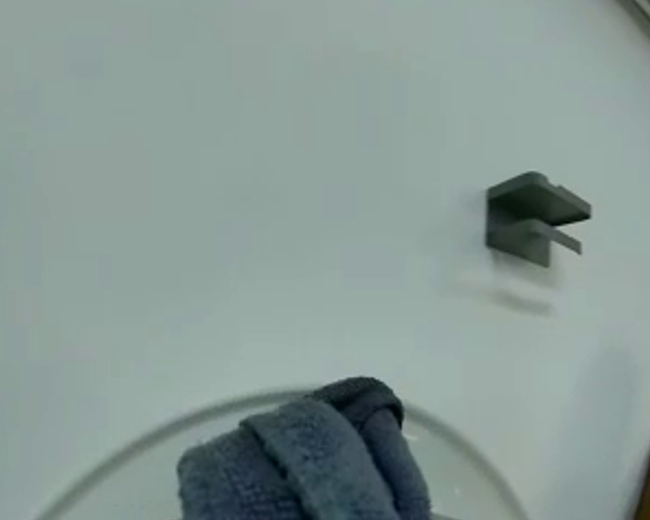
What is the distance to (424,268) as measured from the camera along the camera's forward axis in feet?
1.513

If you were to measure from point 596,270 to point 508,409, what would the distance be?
0.396 m

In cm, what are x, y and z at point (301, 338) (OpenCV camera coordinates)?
(-2.8, 9.3, 38.4)

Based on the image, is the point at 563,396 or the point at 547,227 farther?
the point at 563,396

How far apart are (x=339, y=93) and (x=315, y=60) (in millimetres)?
62

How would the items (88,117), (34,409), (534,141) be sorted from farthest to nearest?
1. (534,141)
2. (88,117)
3. (34,409)

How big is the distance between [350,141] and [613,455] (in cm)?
93.5

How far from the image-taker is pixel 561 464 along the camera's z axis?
0.501m

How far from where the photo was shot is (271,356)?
1.205 feet

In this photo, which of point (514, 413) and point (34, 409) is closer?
point (34, 409)

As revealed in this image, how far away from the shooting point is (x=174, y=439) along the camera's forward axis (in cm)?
31.1

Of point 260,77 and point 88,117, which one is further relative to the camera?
point 260,77

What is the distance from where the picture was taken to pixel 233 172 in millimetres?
400

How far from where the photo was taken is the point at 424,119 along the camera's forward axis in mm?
515

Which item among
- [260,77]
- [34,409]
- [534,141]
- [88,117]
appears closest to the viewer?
[34,409]

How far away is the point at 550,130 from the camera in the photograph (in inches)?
25.08

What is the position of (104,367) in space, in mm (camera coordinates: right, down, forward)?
(-242, 105, 306)

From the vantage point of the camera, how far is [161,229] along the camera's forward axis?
0.360m

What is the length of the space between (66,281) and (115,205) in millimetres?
101

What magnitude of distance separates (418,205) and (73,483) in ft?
1.873

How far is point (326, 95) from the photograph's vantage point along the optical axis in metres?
0.465

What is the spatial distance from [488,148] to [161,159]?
0.504m

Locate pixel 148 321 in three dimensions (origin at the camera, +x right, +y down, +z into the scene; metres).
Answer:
(-0.194, 0.060, 0.333)
